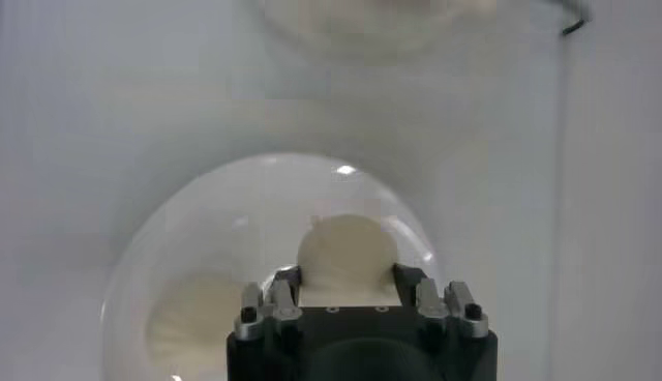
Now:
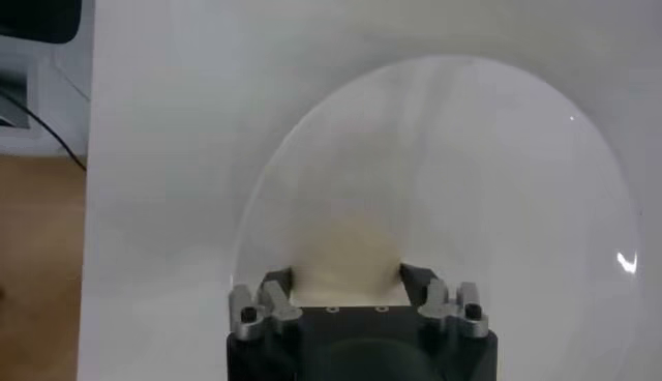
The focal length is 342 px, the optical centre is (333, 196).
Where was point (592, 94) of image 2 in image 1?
[410, 172]
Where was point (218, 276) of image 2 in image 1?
[95, 329]
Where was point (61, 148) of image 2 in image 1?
out of view
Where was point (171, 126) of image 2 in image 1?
[55, 208]
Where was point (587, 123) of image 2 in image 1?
[394, 198]
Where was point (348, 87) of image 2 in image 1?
[198, 179]
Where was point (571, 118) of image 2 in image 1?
[383, 194]
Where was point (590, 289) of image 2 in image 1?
hidden
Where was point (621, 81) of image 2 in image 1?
[432, 161]
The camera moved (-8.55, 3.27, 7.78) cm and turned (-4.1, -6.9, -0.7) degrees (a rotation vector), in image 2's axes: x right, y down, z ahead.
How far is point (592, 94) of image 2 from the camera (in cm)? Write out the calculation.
Match in image 1: (410, 172)
Lens distortion: small
Without the rotation = (410, 172) rotated by (4.1, 6.9, 0.7) degrees = (456, 147)
Parallax in x = 456 - 592 = -136 px
Pixels from centre = 456 - 333 = 123 px
Depth = (focal length * move right - pixels from centre * move ahead) / parallax = (342 * (-8.55) - 123 * 7.78) / (-136) = (-2924.1 - 956.94) / (-136) = -3881.04 / (-136) = 28.5 cm
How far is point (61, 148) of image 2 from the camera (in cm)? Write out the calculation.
Match in image 1: out of view, so can't triangulate
Estimated depth ≈ 69.0 cm
